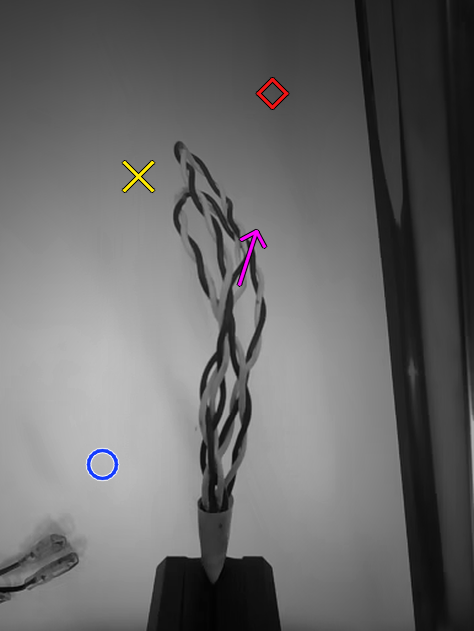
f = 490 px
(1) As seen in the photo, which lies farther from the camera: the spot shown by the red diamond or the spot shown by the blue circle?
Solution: the spot shown by the blue circle
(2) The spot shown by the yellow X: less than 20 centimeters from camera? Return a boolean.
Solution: true
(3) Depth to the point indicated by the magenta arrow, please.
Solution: about 14 centimeters
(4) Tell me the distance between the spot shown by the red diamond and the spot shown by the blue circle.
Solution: about 13 centimeters
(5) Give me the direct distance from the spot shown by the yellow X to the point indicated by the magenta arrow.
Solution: about 4 centimeters
